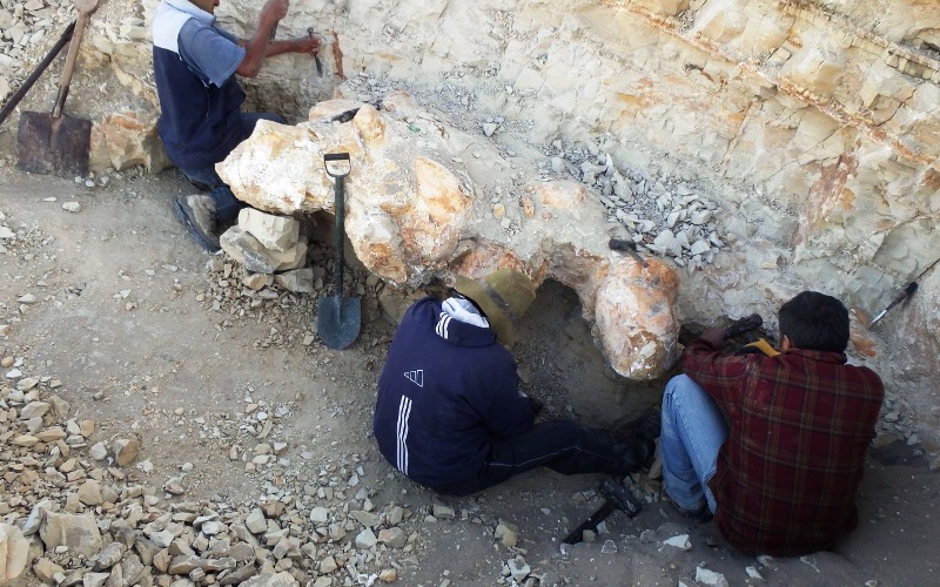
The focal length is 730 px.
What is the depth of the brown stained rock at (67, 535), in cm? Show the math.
Opposite edges: (39, 535), (101, 535)
Physical span ~ 22.6 cm
Span in the image = 101 - 39 = 62 px
Depth = focal length * physical span / span in the image = 730 * 22.6 / 62 = 266.1 cm
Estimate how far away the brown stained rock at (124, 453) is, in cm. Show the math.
Opposite edges: (125, 437), (125, 466)
Physical span ~ 12.8 cm
Span in the image = 466 - 437 = 29 px
Depth = focal length * physical span / span in the image = 730 * 12.8 / 29 = 322.2 cm
